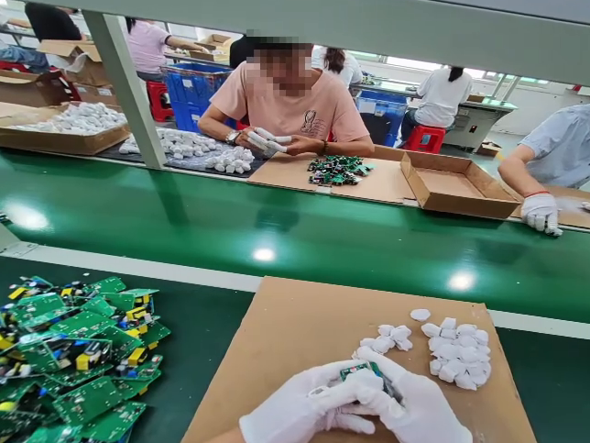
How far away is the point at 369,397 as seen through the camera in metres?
0.222

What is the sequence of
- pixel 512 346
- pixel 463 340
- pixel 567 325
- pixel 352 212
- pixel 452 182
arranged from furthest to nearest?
pixel 452 182
pixel 352 212
pixel 567 325
pixel 512 346
pixel 463 340

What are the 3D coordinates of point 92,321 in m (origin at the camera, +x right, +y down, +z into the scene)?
(-0.224, 0.151, 0.345)

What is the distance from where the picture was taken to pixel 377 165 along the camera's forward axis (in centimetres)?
99.9

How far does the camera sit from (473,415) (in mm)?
271

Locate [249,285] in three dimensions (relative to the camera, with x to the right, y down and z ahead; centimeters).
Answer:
(-6.9, 13.5, 45.9)

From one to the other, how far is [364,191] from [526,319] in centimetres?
53.9

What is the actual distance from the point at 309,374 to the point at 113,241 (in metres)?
1.210

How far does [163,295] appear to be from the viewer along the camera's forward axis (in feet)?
1.487

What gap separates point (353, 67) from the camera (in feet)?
9.208

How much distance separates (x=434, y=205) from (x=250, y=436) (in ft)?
2.270

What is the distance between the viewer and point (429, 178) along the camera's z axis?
102.1cm

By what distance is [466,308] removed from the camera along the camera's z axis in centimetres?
41.4

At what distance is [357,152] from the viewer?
1.048 m

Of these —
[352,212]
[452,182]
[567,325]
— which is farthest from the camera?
[452,182]

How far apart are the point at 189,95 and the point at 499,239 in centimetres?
328.6

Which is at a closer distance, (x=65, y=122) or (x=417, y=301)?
(x=417, y=301)

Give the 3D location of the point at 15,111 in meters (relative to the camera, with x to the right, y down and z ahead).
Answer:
(-0.810, -0.417, 1.057)

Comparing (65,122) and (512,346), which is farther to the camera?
(65,122)

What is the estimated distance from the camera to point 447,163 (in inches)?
39.37

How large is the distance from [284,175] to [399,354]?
2.215 feet

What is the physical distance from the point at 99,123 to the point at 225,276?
3.075 ft

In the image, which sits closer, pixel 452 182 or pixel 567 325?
pixel 567 325
